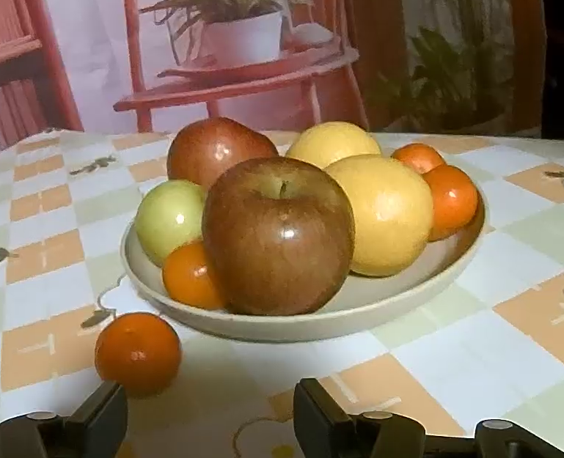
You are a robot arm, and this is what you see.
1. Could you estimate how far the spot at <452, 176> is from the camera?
28.0 cm
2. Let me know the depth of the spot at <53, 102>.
85.5 cm
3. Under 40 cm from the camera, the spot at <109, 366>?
yes
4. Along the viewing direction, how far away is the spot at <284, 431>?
19.5 cm
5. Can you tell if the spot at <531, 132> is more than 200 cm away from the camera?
no
